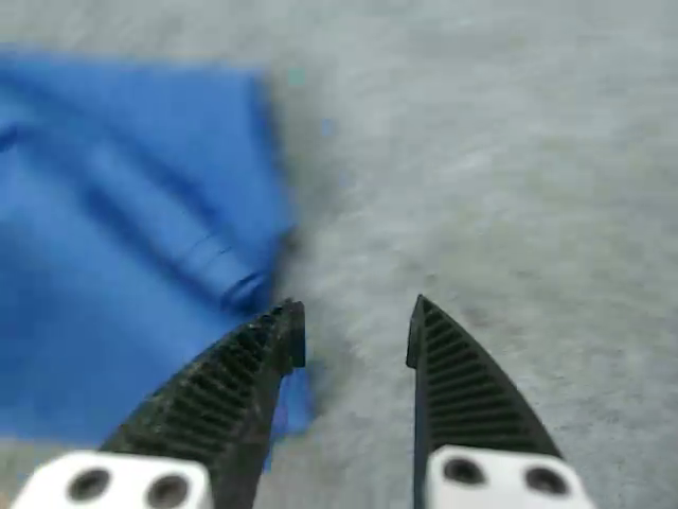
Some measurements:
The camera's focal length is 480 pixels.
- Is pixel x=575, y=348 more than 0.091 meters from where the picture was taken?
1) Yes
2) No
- 1
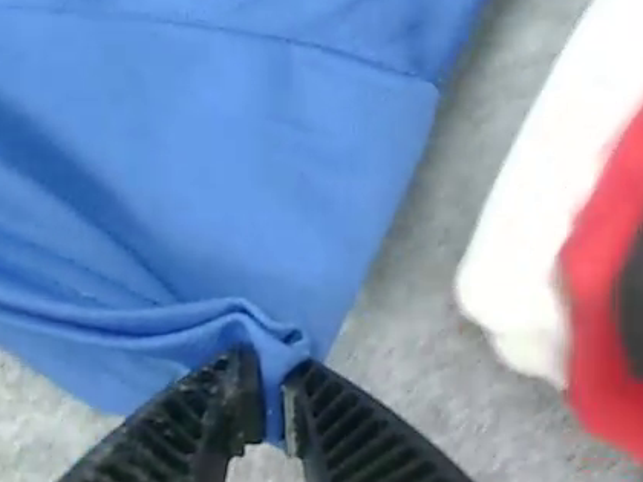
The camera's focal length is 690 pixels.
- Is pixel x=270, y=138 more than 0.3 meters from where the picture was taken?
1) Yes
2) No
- 2
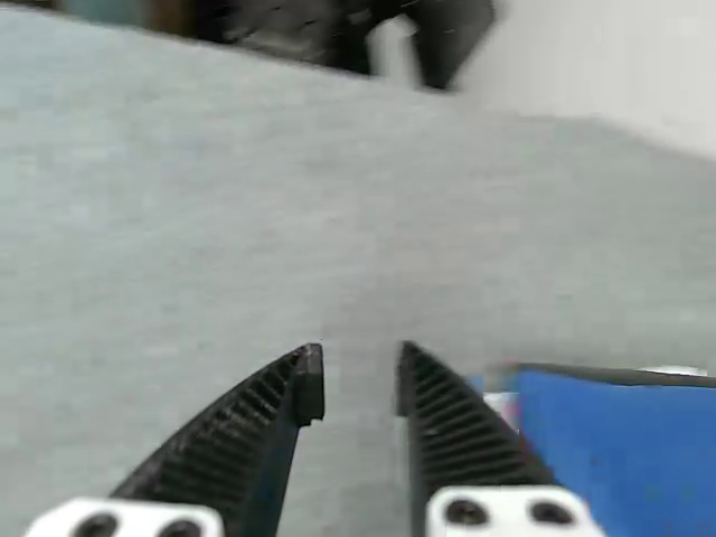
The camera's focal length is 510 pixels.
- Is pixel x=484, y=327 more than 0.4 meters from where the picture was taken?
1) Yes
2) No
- 2
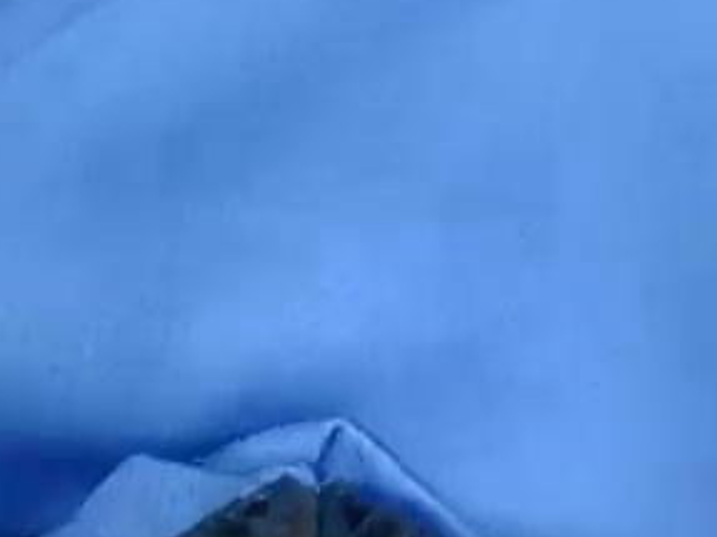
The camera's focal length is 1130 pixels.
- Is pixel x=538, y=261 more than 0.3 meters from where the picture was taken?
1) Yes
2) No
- 2
